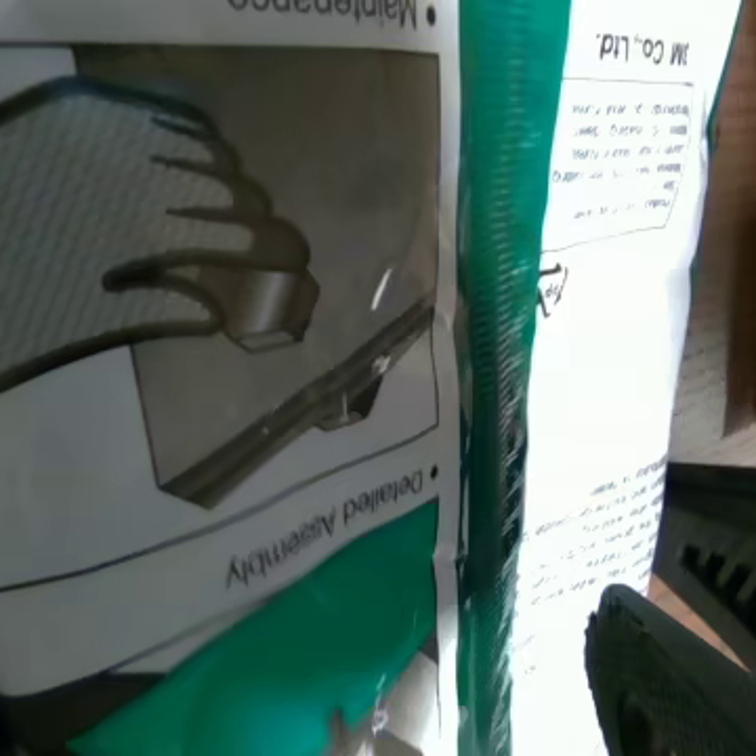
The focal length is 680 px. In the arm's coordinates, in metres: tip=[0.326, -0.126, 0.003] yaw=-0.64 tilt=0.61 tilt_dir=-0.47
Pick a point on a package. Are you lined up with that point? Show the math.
Package: pixel (99, 200)
Where the gripper would land if lowered straight down: (366, 620)
Gap right in the picture ≈ -0.029 m
Gap up in the picture ≈ 0.059 m
Picture right, in the arm's axes = (cos(yaw), sin(yaw)) = (cos(-0.64), sin(-0.64)) = (0.802, -0.597)
Picture up, in the arm's axes = (-sin(yaw), cos(yaw)) = (0.597, 0.802)
Move = gap right × picture right + gap up × picture up = -0.029 × (0.802, -0.597) + 0.059 × (0.597, 0.802) = (0.012, 0.065) m
Goal = tip + move = (0.326, -0.126) + (0.012, 0.065) = (0.338, -0.061) m
Distance to move = √(0.012² + 0.065²) = 0.066 m
Lined up (within 0.02 m)? 0.066 ≥ 0.02, so no
